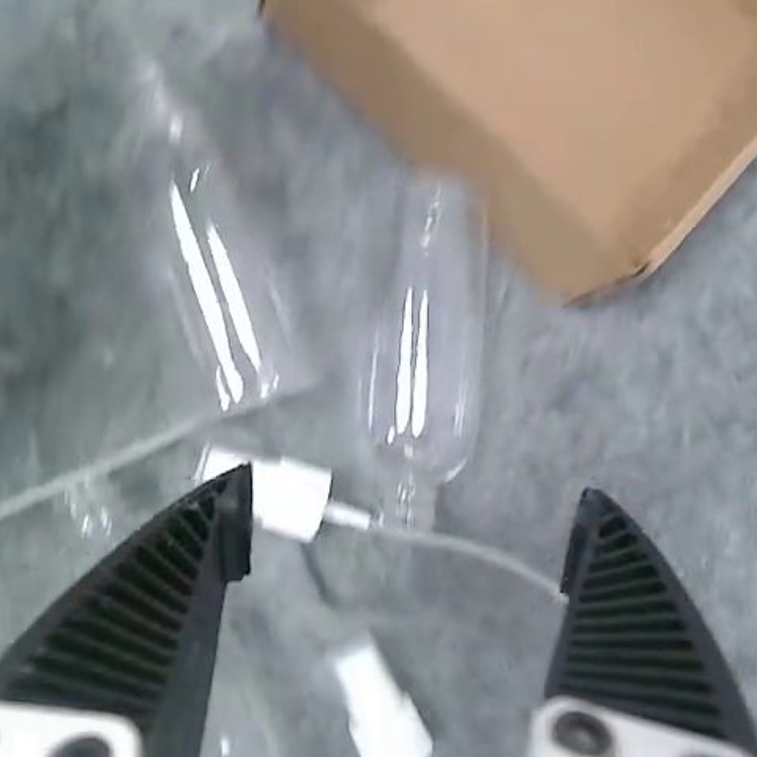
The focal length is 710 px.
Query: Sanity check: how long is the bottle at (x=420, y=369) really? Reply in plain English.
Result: It comes to about 12.3 centimetres.
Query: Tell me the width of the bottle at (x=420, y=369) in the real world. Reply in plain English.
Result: Around 4.3 centimetres, I'd say.
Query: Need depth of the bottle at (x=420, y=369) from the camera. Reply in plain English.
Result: That's 25.0 centimetres.
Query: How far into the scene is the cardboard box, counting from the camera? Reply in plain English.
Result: 27.4 centimetres or so.
